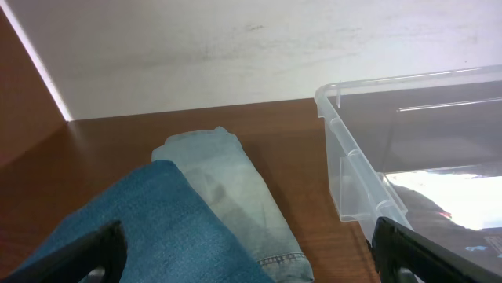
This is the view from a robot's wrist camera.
Is the robot's tool lined up with the denim at 157,228, allowing 0.05 m of error? (yes/no)
Answer: no
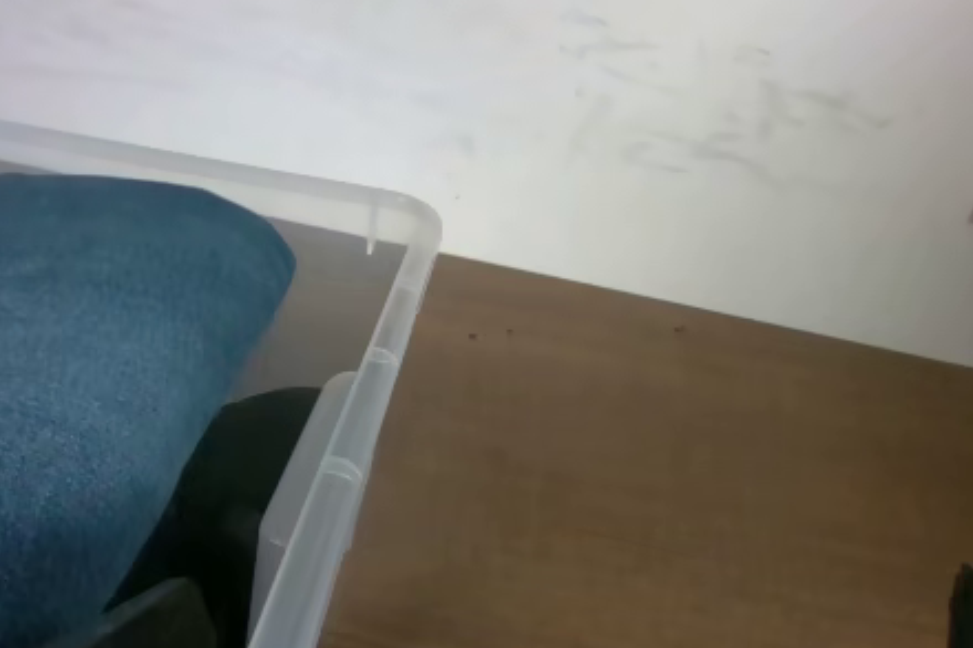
Is the robot's tool lined up with the blue jeans at 29,381, allowing 0.05 m of error? (yes/no)
Answer: no
